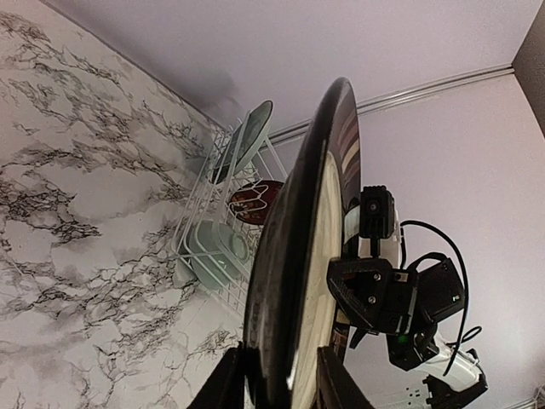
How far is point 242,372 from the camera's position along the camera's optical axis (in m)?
0.082

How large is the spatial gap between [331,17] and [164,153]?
16.11 inches

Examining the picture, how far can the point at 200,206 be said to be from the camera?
541 mm

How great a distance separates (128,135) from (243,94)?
1.131ft

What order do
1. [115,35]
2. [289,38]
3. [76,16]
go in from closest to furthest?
1. [76,16]
2. [115,35]
3. [289,38]

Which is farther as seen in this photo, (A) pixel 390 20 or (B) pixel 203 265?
(A) pixel 390 20

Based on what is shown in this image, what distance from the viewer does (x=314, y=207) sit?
0.074 meters

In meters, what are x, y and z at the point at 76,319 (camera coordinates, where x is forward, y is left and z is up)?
(0.235, 0.211, -0.114)

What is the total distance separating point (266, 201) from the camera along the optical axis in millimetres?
644

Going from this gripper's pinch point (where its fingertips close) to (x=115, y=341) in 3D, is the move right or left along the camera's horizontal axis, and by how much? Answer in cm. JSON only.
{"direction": "left", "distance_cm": 18.8}

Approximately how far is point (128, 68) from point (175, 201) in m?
0.255

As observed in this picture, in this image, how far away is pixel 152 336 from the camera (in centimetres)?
32.9

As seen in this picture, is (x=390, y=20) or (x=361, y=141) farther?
(x=361, y=141)

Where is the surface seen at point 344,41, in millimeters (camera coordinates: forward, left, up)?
(538, -143, 364)

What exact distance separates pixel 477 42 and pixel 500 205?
461 mm

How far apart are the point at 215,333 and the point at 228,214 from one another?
27.3 cm

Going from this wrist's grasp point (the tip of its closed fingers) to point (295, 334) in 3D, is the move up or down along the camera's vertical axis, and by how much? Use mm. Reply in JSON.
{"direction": "up", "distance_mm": 22}

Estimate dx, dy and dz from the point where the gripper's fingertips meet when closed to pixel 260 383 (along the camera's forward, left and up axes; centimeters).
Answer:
(-2.4, 0.6, 0.6)

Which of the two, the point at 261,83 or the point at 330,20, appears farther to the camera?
the point at 261,83

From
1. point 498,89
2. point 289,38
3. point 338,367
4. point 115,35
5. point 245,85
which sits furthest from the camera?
point 498,89

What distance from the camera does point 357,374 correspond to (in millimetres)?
720

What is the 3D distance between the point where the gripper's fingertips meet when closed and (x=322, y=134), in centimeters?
7.8

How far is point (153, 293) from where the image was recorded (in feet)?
1.180

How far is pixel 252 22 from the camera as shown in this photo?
44.8 cm

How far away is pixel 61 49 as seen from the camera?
277 millimetres

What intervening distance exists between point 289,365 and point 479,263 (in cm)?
81.1

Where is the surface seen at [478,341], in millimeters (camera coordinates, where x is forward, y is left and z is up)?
(612, -559, -366)
